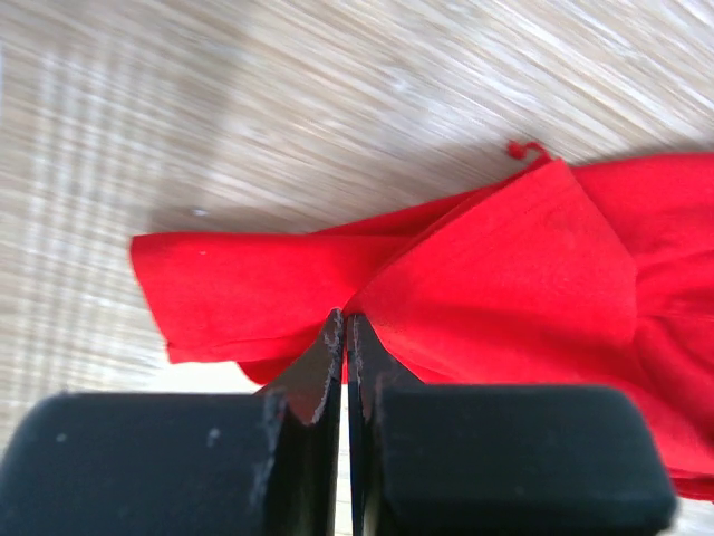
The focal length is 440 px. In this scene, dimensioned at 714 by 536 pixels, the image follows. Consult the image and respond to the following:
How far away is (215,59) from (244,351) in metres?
0.127

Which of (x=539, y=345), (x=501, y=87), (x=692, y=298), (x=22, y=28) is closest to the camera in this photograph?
(x=22, y=28)

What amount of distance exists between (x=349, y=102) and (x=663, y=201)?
15.5 centimetres

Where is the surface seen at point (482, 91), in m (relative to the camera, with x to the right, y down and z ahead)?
(0.050, -0.072, 0.176)

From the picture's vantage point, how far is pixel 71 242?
182 mm

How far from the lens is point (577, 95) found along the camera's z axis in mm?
182

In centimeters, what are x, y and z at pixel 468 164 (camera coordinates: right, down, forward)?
(4.8, -4.6, 19.1)

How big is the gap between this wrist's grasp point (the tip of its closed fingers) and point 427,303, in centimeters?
5.4

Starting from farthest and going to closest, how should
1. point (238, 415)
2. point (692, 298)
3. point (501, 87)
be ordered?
point (692, 298), point (501, 87), point (238, 415)

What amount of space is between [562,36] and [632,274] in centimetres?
11.1

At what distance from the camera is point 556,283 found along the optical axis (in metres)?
0.198

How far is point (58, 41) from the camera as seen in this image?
0.485ft

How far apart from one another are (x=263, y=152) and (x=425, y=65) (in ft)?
0.236

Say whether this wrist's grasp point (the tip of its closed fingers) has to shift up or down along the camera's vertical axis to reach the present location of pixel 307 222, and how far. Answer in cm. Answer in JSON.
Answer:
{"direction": "up", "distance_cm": 3.9}

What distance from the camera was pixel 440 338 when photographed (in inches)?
7.57

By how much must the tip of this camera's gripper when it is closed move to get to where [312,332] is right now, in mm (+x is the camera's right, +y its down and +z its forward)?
(-18, 11, 58)

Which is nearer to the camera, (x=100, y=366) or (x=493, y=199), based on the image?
(x=493, y=199)

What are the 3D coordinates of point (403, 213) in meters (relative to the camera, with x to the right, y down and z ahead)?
(0.020, -0.025, 0.195)

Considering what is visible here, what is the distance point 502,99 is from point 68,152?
6.77 inches

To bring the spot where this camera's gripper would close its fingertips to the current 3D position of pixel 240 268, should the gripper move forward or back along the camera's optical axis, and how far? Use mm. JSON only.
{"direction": "forward", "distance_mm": 36}

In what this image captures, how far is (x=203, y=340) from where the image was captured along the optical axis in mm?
203

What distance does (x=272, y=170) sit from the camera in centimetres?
18.0

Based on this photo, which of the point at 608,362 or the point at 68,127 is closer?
the point at 68,127

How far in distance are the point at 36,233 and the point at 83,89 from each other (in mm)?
64

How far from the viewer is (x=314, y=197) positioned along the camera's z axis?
0.188 m

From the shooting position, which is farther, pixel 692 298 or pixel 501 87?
pixel 692 298

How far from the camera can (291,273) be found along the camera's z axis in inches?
7.45
